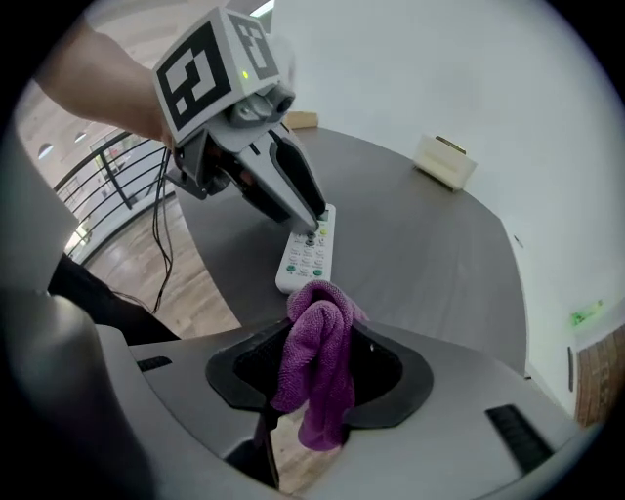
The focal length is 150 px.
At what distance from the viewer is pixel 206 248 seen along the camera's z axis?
16.3 centimetres

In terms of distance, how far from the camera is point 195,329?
0.110 m

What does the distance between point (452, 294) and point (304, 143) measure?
0.591 m

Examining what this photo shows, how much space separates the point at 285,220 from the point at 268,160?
53 millimetres

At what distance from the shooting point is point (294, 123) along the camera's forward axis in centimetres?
62.0

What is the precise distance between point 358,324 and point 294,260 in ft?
0.273

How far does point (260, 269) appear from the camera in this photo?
156 mm

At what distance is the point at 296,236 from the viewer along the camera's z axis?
0.518 feet

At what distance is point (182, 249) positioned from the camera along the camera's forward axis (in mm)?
160

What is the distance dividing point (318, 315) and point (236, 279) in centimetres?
10.7

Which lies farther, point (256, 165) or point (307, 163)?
point (307, 163)

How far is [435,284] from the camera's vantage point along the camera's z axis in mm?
164

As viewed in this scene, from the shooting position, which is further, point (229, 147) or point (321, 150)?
point (321, 150)

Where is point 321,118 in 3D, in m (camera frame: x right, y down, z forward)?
(0.019, -0.746, 0.690)

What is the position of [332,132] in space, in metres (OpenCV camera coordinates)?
(0.074, -0.614, 0.664)

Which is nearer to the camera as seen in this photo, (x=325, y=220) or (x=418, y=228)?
(x=325, y=220)

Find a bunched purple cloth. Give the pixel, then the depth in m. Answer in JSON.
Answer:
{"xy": [317, 352], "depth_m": 0.076}

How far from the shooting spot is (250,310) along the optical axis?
0.127 meters
